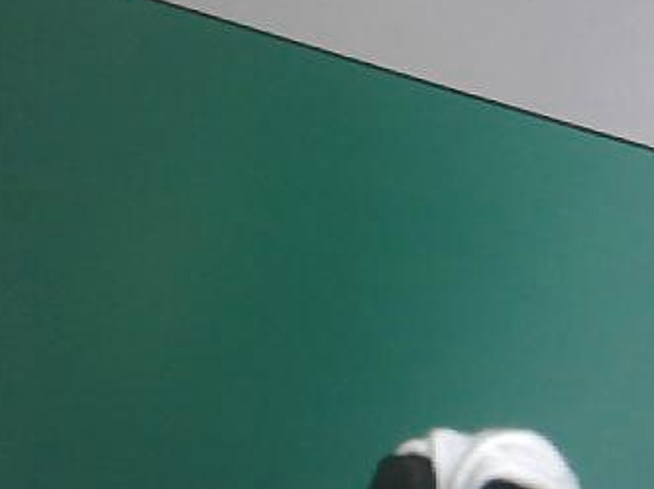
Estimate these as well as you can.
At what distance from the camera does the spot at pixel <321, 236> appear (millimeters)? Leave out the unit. 384
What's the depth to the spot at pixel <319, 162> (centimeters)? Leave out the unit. 40.4
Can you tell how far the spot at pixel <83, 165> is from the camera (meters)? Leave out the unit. 0.422
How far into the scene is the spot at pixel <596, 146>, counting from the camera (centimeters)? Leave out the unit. 38.7
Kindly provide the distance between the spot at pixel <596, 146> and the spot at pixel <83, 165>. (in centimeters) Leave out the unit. 21.3
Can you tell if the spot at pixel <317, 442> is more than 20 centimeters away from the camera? yes
